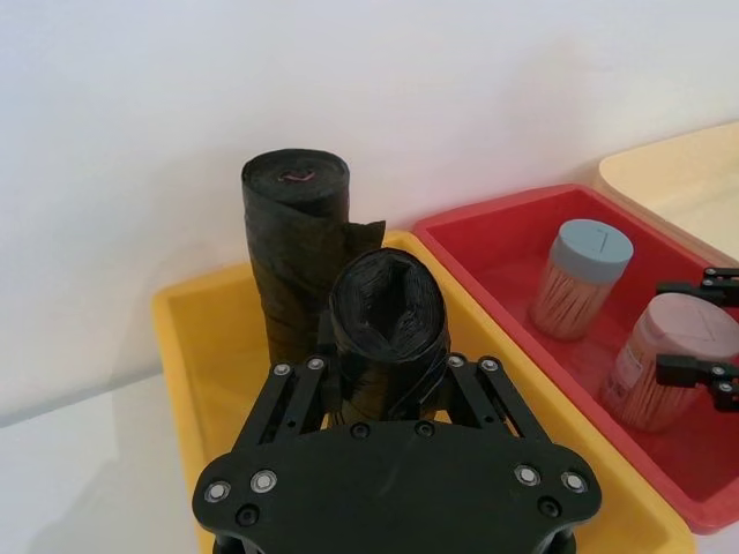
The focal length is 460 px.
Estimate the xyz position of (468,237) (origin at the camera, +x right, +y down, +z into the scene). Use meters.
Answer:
(0.083, -0.034, 0.378)

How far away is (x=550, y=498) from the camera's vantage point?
0.10 metres

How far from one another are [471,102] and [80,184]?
0.25 m

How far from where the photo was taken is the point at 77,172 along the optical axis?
228 millimetres

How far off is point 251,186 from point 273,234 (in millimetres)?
22

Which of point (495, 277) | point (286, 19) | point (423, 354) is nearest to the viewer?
point (423, 354)

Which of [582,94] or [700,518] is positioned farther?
[582,94]

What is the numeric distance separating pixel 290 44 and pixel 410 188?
137mm

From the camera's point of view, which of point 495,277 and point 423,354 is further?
point 495,277

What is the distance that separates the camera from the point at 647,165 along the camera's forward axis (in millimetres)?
473

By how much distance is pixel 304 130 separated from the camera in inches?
10.77

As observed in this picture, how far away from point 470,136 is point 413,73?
0.252 feet

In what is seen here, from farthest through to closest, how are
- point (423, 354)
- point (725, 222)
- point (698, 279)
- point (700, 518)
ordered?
point (725, 222) → point (698, 279) → point (700, 518) → point (423, 354)

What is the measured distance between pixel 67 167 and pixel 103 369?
141mm

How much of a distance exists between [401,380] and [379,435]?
3.1cm

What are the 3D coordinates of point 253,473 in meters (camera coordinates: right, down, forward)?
(-0.026, 0.044, 0.103)

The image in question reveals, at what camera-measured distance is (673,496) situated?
0.636 ft

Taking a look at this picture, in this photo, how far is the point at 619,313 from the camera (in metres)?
0.38

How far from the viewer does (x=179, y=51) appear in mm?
218

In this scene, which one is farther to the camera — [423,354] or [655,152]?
[655,152]

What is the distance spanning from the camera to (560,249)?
1.059ft

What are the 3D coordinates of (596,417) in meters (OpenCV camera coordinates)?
(0.114, 0.069, 0.225)

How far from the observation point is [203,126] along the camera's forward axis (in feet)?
0.80
